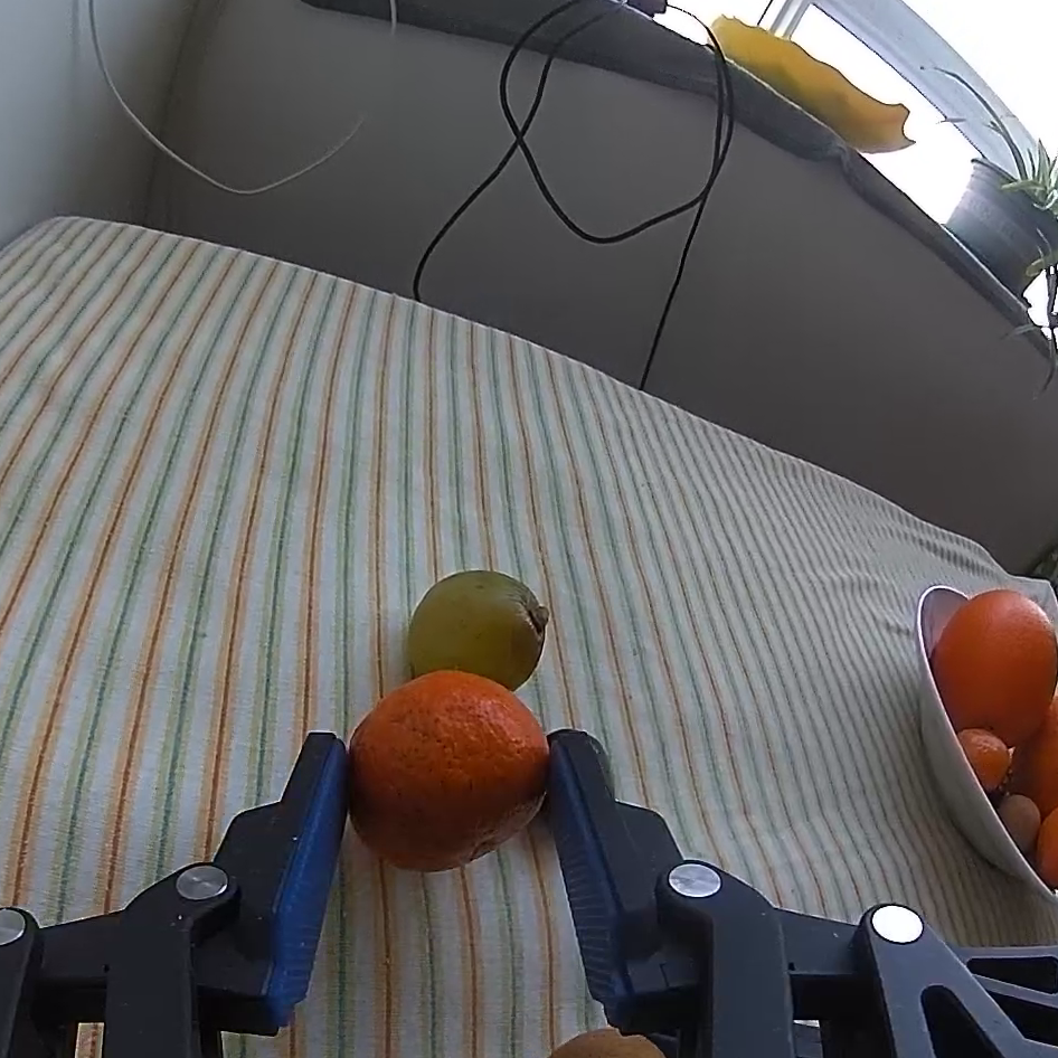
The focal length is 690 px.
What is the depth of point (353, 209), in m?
0.442
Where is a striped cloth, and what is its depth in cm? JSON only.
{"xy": [16, 560], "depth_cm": 14.5}
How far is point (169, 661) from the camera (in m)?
0.147
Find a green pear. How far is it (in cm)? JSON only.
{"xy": [476, 627], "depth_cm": 16.0}
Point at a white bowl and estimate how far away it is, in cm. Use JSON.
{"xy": [972, 818], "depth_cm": 19.1}
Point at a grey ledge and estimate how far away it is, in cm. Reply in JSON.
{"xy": [687, 68], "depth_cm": 36.2}
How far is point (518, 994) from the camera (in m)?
0.125
